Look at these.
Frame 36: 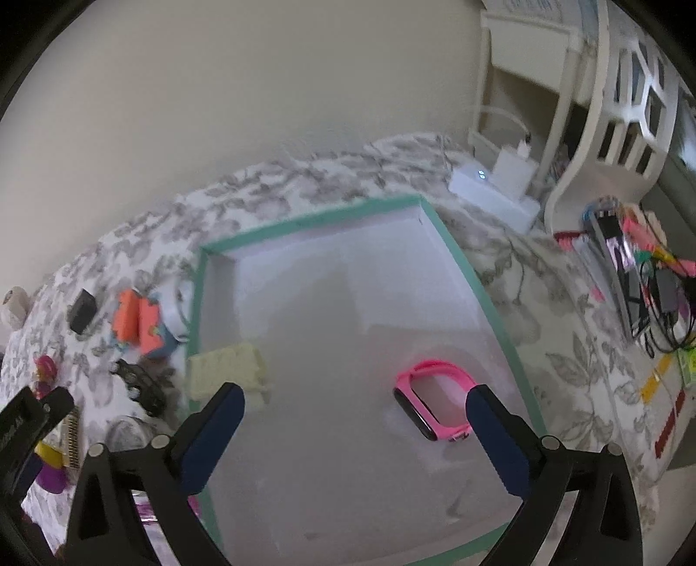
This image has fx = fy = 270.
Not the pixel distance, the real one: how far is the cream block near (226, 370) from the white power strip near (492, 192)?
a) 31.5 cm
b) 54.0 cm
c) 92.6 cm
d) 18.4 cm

a

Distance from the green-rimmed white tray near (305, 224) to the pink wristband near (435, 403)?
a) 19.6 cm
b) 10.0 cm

a

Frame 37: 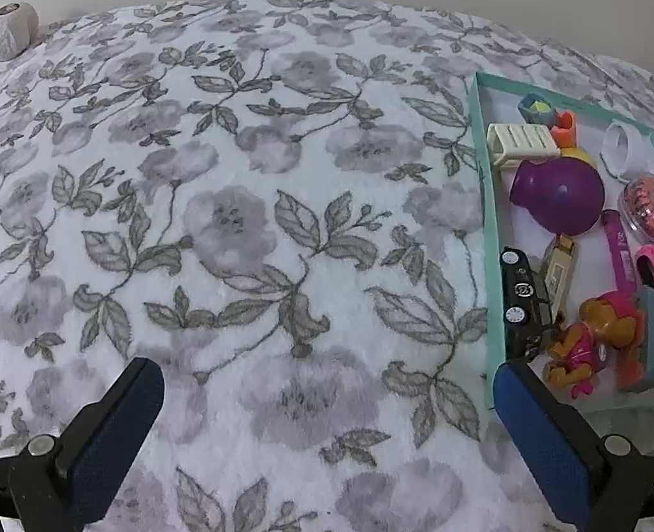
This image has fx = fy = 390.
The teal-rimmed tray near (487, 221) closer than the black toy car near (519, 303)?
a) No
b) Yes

a

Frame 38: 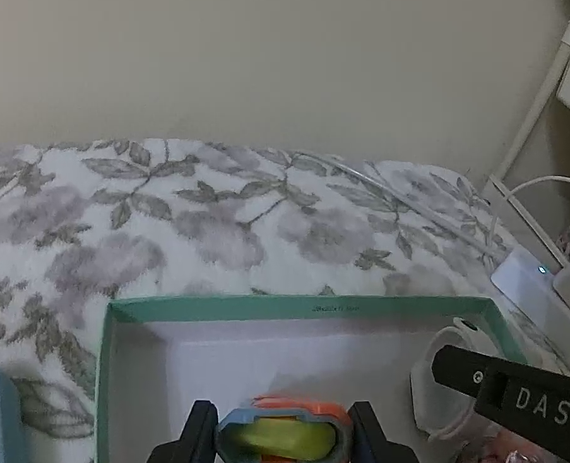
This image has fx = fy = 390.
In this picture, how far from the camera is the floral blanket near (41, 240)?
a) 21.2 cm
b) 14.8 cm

a

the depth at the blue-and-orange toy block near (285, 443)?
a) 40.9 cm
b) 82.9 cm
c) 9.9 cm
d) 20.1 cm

c

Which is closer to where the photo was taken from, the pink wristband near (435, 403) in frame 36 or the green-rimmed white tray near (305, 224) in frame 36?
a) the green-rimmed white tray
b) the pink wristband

b

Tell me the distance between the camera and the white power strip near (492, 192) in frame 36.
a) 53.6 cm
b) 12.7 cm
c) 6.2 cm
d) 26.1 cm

d

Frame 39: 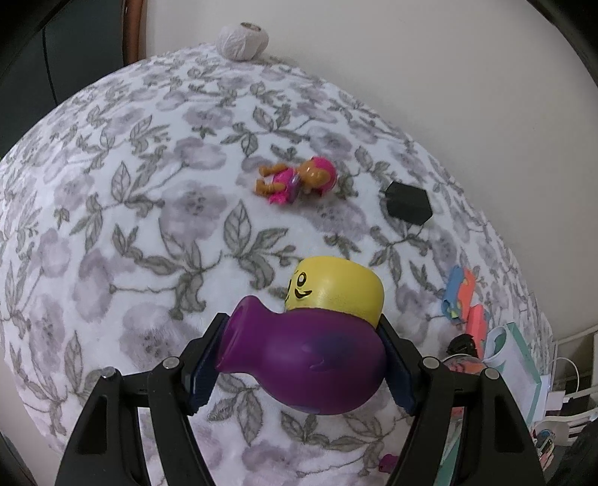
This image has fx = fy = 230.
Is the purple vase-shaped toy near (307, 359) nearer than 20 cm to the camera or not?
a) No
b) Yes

b

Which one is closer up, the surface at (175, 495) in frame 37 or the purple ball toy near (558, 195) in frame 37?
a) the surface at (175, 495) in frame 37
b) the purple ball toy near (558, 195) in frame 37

a

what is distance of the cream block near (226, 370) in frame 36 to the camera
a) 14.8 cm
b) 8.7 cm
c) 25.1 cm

a

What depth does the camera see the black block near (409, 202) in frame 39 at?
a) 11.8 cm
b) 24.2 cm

b

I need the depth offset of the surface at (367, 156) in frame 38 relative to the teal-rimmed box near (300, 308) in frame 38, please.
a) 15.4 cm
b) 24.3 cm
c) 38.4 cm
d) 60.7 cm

b

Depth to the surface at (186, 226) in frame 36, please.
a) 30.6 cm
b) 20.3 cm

a

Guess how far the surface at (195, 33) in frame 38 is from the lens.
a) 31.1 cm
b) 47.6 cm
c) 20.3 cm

a

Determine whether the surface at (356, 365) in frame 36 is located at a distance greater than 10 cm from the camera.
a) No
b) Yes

b

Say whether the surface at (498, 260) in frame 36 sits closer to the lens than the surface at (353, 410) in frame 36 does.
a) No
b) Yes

a

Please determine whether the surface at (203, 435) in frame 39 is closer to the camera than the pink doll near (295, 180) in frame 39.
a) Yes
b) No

a

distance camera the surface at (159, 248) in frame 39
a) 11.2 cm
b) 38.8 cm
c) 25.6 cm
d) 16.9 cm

d

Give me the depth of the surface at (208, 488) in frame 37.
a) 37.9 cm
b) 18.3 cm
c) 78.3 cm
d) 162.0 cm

b

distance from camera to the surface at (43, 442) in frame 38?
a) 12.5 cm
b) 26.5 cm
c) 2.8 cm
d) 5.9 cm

a

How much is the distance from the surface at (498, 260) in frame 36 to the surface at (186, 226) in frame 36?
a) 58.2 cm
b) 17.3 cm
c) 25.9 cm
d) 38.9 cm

d

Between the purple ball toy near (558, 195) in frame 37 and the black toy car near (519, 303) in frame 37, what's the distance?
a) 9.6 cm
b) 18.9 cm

a

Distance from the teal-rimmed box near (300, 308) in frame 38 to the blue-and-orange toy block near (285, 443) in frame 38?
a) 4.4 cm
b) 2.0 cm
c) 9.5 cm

c

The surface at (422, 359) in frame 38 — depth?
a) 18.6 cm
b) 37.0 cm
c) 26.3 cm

a

